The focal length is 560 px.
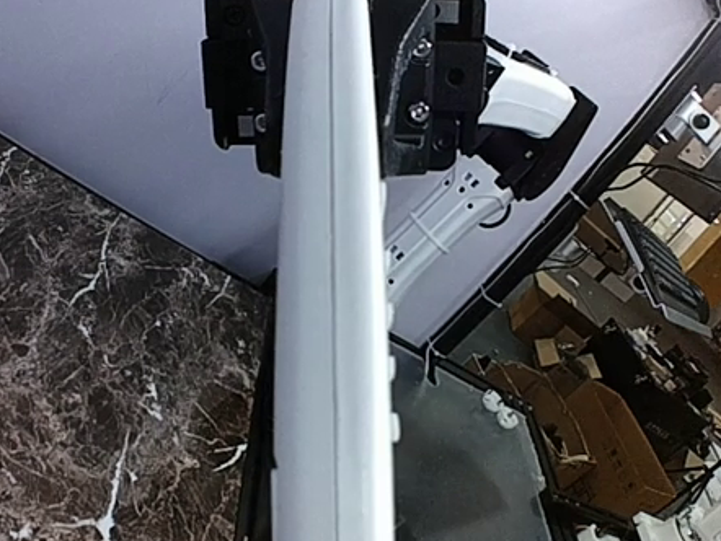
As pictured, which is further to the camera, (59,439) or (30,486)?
(59,439)

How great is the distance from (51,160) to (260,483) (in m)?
0.549

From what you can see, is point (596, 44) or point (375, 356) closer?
point (375, 356)

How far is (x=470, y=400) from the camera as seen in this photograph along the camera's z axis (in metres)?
0.911

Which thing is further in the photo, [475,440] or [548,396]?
[548,396]

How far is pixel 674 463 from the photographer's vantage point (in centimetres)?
325.5

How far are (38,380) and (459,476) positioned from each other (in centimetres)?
54.6

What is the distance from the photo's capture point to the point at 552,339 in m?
3.619

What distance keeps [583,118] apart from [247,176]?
0.449 meters

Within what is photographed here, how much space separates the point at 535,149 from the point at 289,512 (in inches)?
19.00

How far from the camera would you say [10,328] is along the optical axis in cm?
44.4

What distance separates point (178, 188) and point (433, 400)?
0.487 meters

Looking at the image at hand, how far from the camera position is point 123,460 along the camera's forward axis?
43.2 centimetres

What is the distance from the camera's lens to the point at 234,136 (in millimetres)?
194

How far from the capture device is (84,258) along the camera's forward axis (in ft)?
1.893

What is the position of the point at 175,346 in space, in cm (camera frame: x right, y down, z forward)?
(-19.9, 8.3, 57.9)

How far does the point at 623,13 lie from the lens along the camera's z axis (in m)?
0.642

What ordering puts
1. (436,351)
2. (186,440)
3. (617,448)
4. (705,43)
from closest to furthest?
(186,440) → (705,43) → (436,351) → (617,448)

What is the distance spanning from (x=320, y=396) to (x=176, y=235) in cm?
76.0

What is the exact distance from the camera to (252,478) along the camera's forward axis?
1.688 ft

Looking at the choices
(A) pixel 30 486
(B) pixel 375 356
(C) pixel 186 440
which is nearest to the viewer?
(B) pixel 375 356

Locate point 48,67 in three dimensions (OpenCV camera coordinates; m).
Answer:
(-0.426, -0.277, 0.648)

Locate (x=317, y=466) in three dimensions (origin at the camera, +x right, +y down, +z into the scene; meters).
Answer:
(-0.005, 0.026, 0.070)
